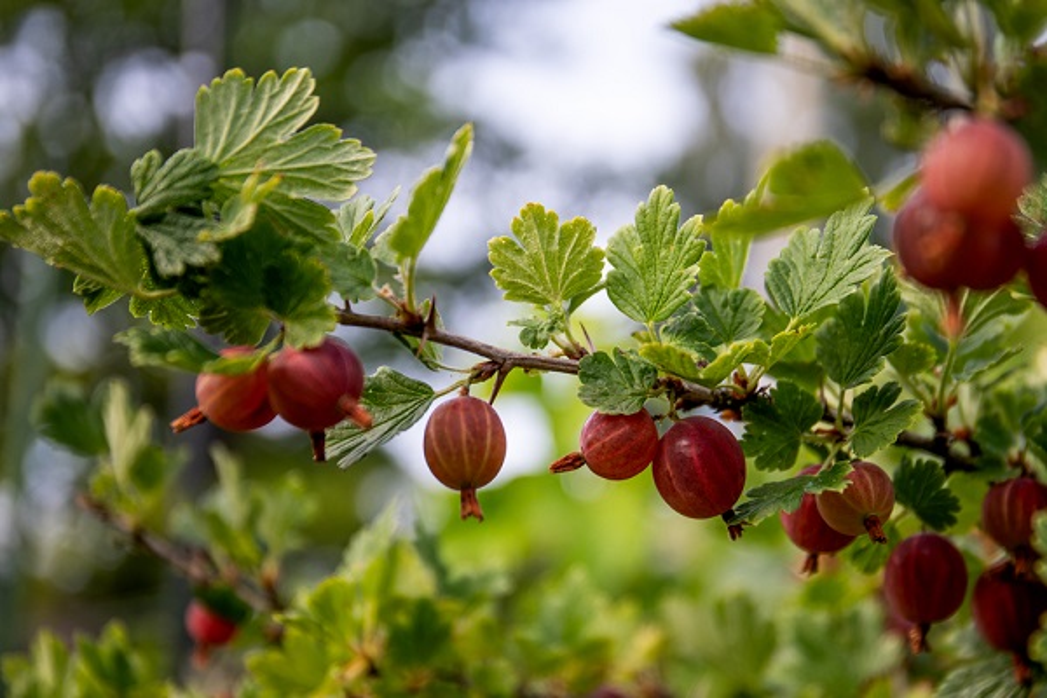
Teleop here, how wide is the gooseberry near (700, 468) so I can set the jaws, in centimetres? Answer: Roughly 1.8 cm.
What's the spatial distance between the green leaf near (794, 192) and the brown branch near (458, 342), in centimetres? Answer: Roughly 8.0 cm.
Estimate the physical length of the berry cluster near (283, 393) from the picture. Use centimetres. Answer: Roughly 3.5 cm.
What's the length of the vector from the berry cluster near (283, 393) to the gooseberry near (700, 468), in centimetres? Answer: Roughly 7.9 cm.
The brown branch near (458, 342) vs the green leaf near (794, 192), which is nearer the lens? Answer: The green leaf.
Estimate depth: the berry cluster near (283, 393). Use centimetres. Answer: Roughly 27.2 cm.
